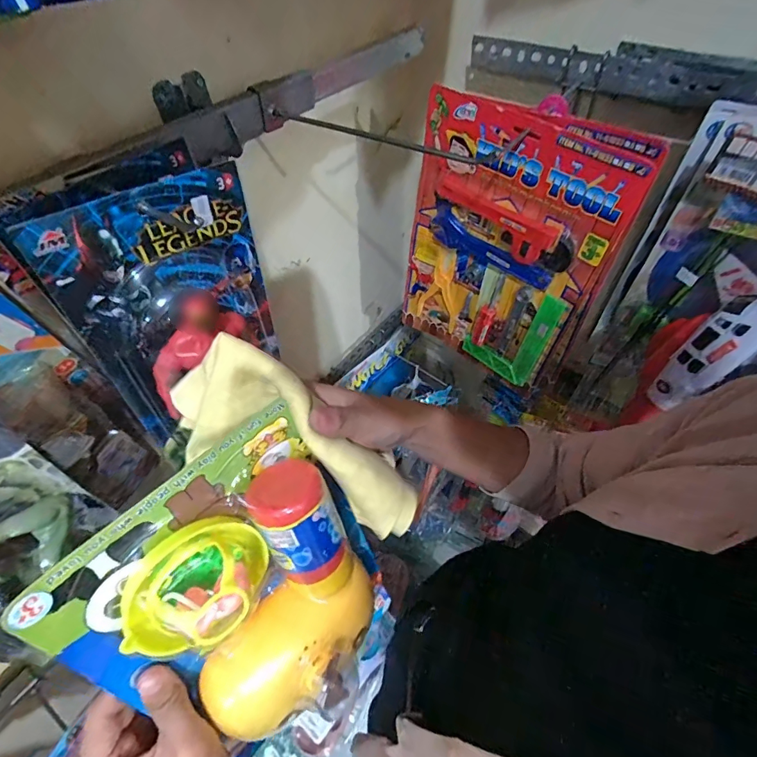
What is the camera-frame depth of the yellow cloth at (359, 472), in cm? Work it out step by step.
Opposite edges: (169, 394), (415, 489)
True size parallel to the image plane ≈ 16.9 cm
Size in pixels = √((415 − 169)² + (489 − 394)²) = 264 px
Focal length ≈ 420 px
Distance from the camera = focal length × true size / size in pixels = 420 × 16.9 / 264 = 26.9 cm
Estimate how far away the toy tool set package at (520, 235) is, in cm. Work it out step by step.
Opposite edges: (571, 114), (505, 380)
True size parallel to the image plane ≈ 36.8 cm
Size in pixels = √((571 − 505)² + (380 − 114)²) = 274 px
Distance from the camera = focal length × true size / size in pixels = 420 × 36.8 / 274 = 56.4 cm
